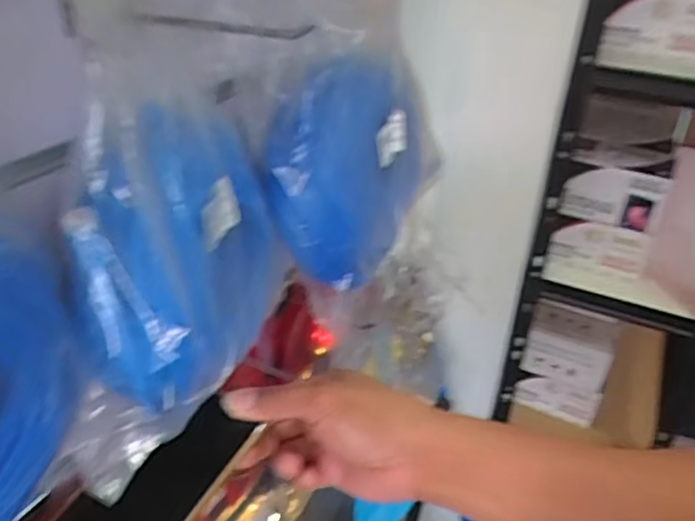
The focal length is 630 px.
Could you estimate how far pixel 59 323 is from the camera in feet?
0.96

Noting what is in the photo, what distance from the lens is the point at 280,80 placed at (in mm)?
414

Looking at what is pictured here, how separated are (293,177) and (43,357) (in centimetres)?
19.0

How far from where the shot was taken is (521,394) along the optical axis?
1258 millimetres

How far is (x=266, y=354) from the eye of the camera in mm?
602

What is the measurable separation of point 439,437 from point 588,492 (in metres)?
0.09

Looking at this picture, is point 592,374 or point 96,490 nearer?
point 96,490

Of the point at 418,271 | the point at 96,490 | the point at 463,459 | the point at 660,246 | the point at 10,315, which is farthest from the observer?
the point at 660,246

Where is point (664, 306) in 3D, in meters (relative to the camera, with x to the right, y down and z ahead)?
(0.500, 0.072, 0.998)

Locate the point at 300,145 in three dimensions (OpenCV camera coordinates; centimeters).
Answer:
(-3.1, -7.5, 41.2)

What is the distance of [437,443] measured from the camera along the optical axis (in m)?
0.39

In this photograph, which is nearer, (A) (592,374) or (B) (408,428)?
(B) (408,428)

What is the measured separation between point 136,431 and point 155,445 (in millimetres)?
16

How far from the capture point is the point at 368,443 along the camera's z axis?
0.39 meters

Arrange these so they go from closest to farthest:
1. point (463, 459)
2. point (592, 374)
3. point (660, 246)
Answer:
point (463, 459), point (660, 246), point (592, 374)

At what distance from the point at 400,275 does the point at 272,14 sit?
1.041ft

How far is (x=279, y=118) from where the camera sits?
0.41m

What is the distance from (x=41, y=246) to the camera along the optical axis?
0.936 feet

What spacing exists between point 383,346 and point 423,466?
1.021 feet

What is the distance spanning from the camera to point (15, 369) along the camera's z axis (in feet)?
0.92

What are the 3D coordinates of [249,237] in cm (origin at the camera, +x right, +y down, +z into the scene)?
(-6.2, -1.4, 40.4)

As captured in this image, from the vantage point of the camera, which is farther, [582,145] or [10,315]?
[582,145]

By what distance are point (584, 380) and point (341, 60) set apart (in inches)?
37.86
